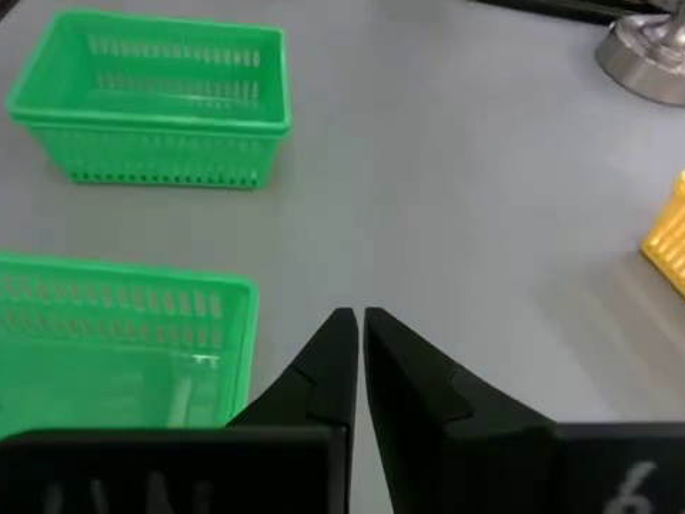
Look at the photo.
the point at (514, 380)-the point at (296, 30) closer to camera - The point at (514, 380).
viewer distance to the point at (364, 72) - 16.6 inches.
depth of the point at (511, 97) - 17.1 inches.
the point at (483, 404) or the point at (184, 222) farther away - The point at (184, 222).
the point at (655, 59) depth estimate - 18.1 inches.
